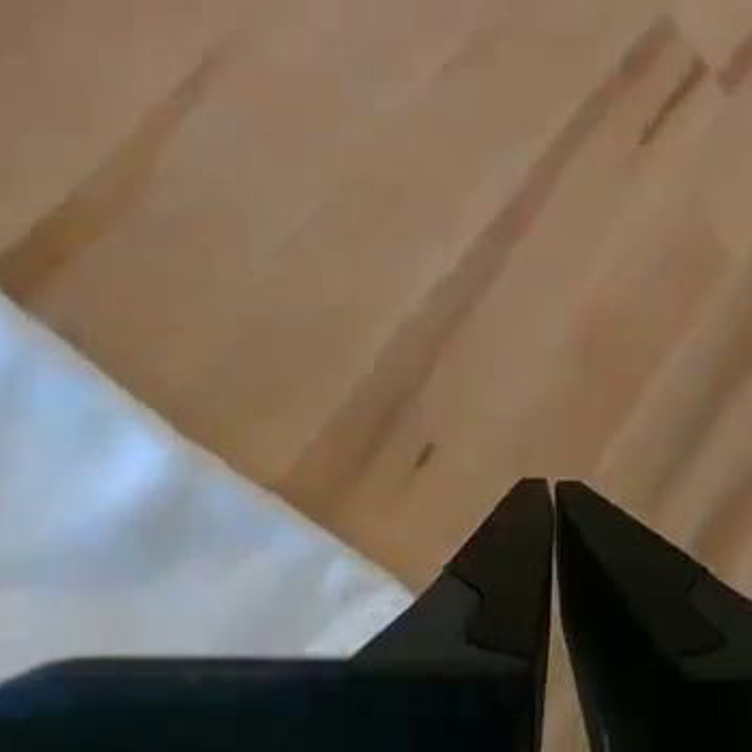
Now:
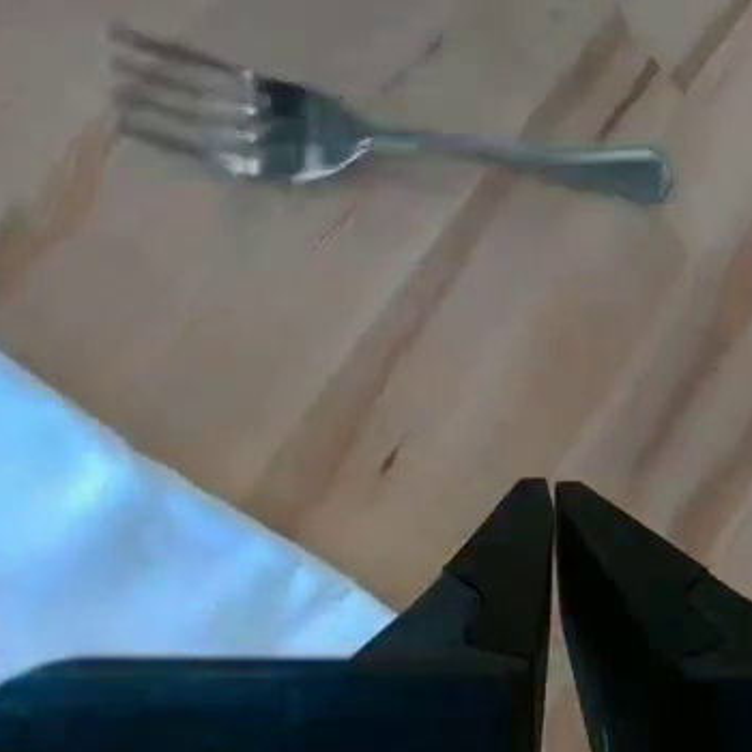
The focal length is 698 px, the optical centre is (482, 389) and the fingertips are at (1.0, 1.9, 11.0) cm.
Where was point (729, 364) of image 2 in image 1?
out of view
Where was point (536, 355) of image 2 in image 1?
[572, 353]
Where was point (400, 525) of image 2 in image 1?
[433, 518]
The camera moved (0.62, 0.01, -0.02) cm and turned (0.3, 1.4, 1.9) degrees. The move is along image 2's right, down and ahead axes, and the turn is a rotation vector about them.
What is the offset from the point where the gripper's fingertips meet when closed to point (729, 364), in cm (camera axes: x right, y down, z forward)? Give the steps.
Match in image 1: out of view, so can't triangulate
Estimated depth ≈ 29.7 cm
Right of the camera = (x − centre x) × depth ÷ focal length = (729 − 482) × 29.7 ÷ 698 = 10.5 cm
Down from the camera = (y − centre y) × depth ÷ focal length = (364 − 389) × 29.7 ÷ 698 = -1.1 cm
From the fingertips = (right, down, depth) − fingertips = (10.5, -1.1, 29.7) − (1.0, 1.9, 11.0) = (9.5, -3.0, 18.7) cm
Would closing now pinch that exact spot? no
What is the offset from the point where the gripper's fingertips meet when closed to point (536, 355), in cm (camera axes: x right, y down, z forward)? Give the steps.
Match in image 1: (572, 353)
Lens distortion: small
Corrected for the turn = (572, 353) rotated by (-0.3, -1.4, -1.9) degrees = (554, 354)
Parallax in x = 554 − 536 = 18 px
Pixels from centre = 554 − 482 = 72 px
Depth = (focal length × move right − pixels from centre × move ahead) ÷ parallax = (698 × 0.62 − 72 × (-0.02)) ÷ 18 = (432.76 − (-1.44)) ÷ 18 = 434.2 ÷ 18 = 24.1 cm
Right of the camera = (x − centre x) × depth ÷ focal length = (536 − 482) × 24.1 ÷ 698 = 1.9 cm
Down from the camera = (y − centre y) × depth ÷ focal length = (355 − 389) × 24.1 ÷ 698 = -1.2 cm
From the fingertips = (right, down, depth) − fingertips = (1.9, -1.2, 24.1) − (1.0, 1.9, 11.0) = (0.9, -3.1, 13.1) cm
Would closing now pinch that exact spot? no
